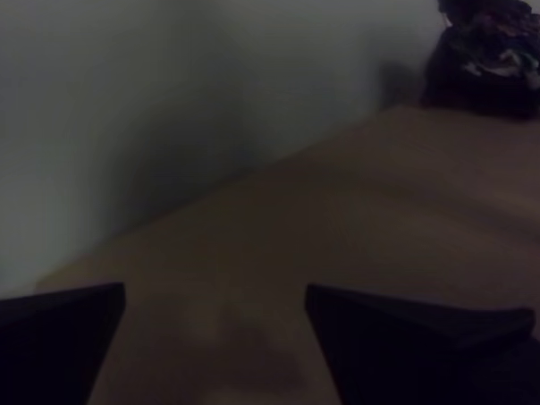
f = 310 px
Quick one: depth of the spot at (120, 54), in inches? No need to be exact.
21 inches.
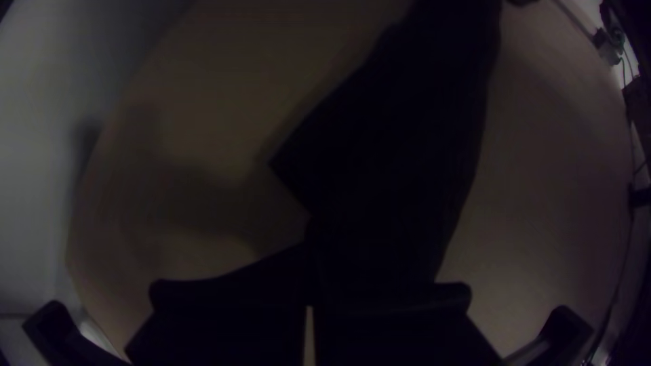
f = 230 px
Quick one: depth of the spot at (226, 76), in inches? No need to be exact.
7 inches.
